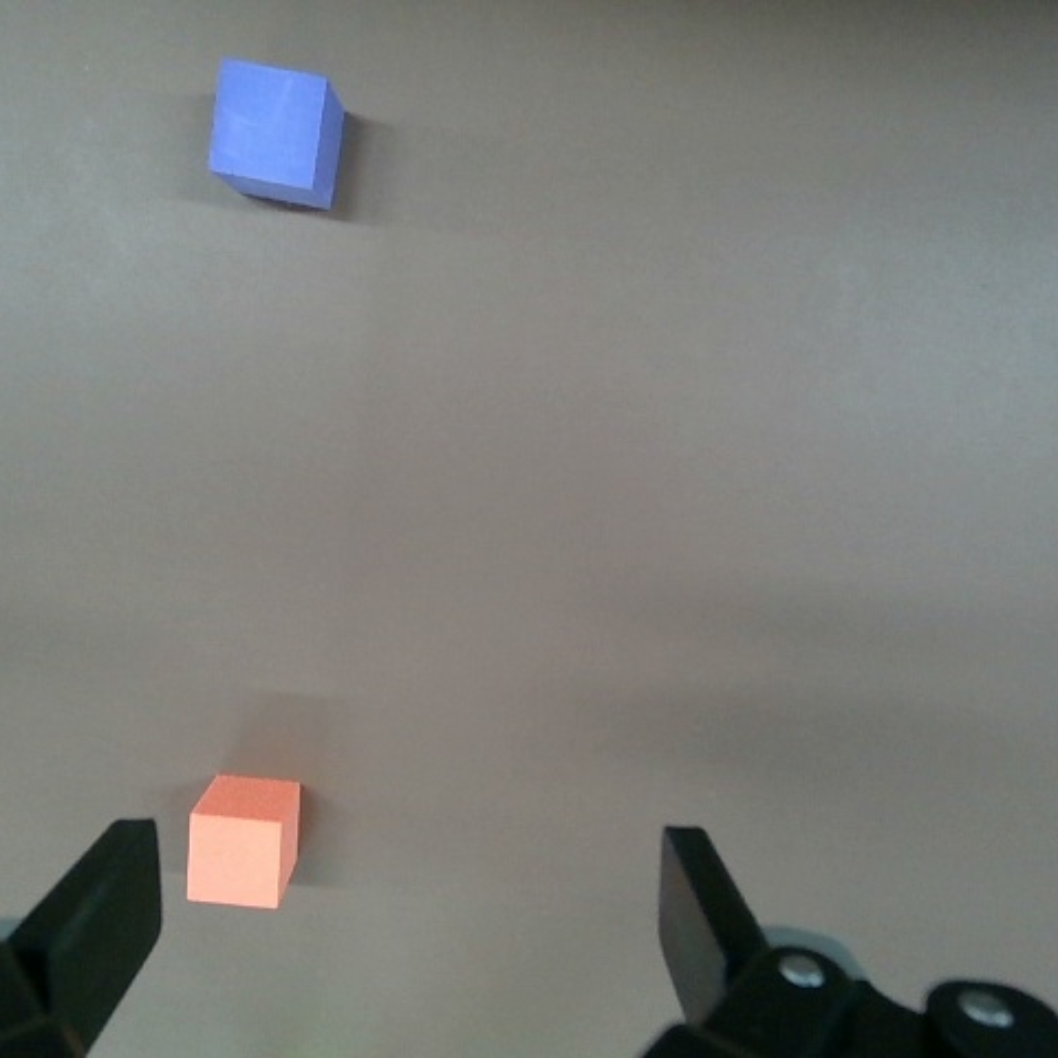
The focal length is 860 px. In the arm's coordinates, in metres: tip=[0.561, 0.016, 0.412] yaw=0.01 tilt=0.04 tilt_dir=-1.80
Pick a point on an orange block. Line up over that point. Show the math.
Orange block: at (245, 816)
Where the gripper would land: (459, 523)
Error right in the image ≈ -0.143 m
Error up in the image ≈ -0.186 m
Image right, in the arm's axes = (cos(yaw), sin(yaw)) = (cos(0.01), sin(0.01)) = (1.000, 0.010)
Image up, in the arm's axes = (-sin(yaw), cos(yaw)) = (-0.010, 1.000)
Move = error right × image right + error up × image up = -0.143 × (1.000, 0.010) + (-0.186) × (-0.010, 1.000) = (-0.141, -0.187) m
New position = tip + move = (0.561, 0.016) + (-0.141, -0.187) = (0.420, -0.171) m
Distance to move = √((-0.141)² + (-0.187)²) = 0.234 m
Lined up to begin with (within 0.02 m)? 0.234 ≥ 0.02, so no
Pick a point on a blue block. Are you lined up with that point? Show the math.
Blue block: at (276, 142)
Where the gripper would land: (459, 523)
Error right in the image ≈ -0.097 m
Error up in the image ≈ 0.227 m
Image right, in the arm's axes = (cos(yaw), sin(yaw)) = (cos(0.01), sin(0.01)) = (1.000, 0.010)
Image up, in the arm's axes = (-sin(yaw), cos(yaw)) = (-0.010, 1.000)
Move = error right × image right + error up × image up = -0.097 × (1.000, 0.010) + 0.227 × (-0.010, 1.000) = (-0.099, 0.226) m
New position = tip + move = (0.561, 0.016) + (-0.099, 0.226) = (0.462, 0.242) m
Distance to move = √((-0.099)² + 0.226²) = 0.247 m
Lined up (within 0.02 m)? 0.247 ≥ 0.02, so no
